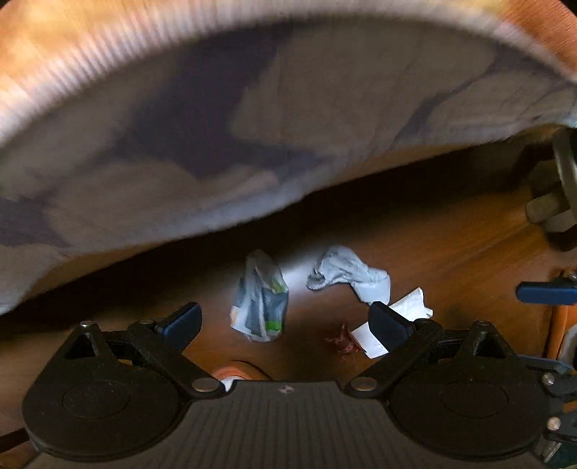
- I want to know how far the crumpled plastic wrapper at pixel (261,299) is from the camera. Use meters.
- 0.351m.
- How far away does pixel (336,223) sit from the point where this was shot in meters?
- 0.363m.
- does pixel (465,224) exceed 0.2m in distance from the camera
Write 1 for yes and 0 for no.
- 1
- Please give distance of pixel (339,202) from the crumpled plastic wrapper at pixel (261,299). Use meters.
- 0.169m.
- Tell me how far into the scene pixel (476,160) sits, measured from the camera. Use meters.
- 0.369m.
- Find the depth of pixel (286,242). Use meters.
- 0.361m.
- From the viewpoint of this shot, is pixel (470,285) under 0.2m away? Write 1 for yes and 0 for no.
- 0
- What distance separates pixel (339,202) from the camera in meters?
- 0.365m.
